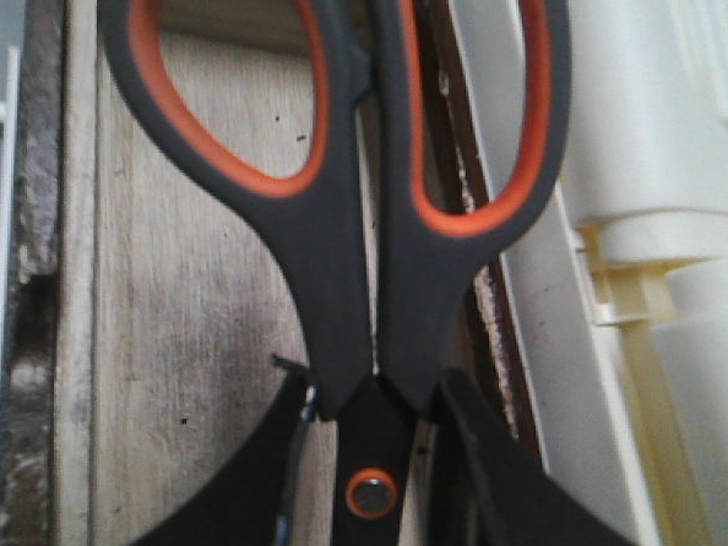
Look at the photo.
greater camera distance (point (292, 21), the black-and-orange scissors at pixel (356, 216)):
point (292, 21)
depth at point (614, 507) (cm):
14.7
nearer of point (120, 300) and point (604, 408):
point (604, 408)
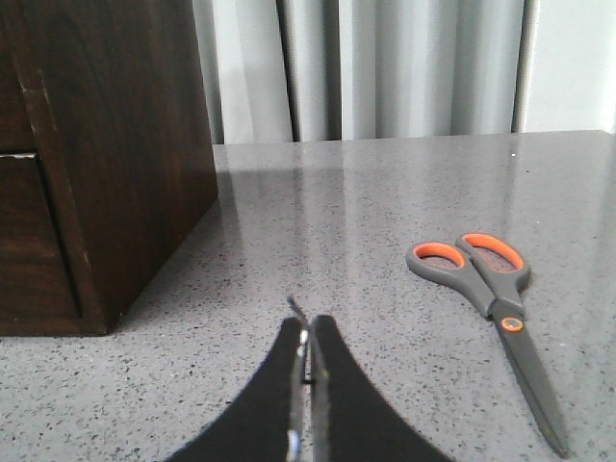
greater camera distance (the scissors at pixel (491, 307), the speckled grey counter at pixel (385, 221)):
speckled grey counter
depth at point (457, 59) (cm):
69.1
nearer of point (76, 330) and point (547, 360):
point (547, 360)
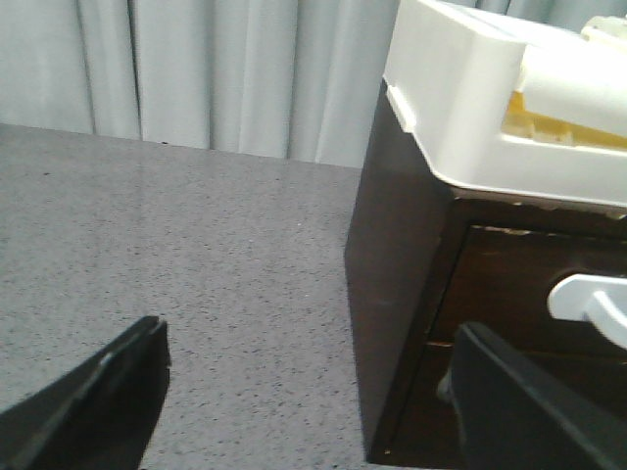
greater camera distance (point (591, 250), point (418, 424)):
point (418, 424)
depth at the white tray at pixel (490, 109) (cm):
23.0
nearer of point (294, 116) and point (614, 430):
point (614, 430)
